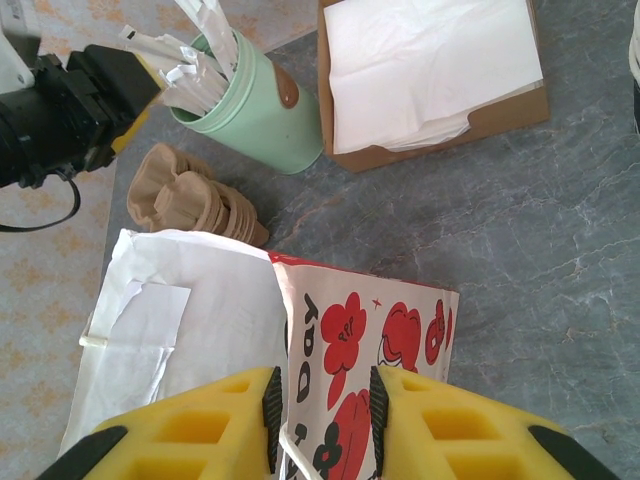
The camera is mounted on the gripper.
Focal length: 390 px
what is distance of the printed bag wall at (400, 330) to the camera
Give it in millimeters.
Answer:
246 millimeters
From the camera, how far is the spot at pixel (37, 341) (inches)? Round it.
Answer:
27 inches
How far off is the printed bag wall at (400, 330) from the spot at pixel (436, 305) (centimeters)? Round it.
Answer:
7 centimeters
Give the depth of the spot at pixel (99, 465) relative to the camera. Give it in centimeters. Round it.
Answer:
5 centimeters
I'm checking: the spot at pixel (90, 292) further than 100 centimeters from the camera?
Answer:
Nope
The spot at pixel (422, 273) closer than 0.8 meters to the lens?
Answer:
Yep
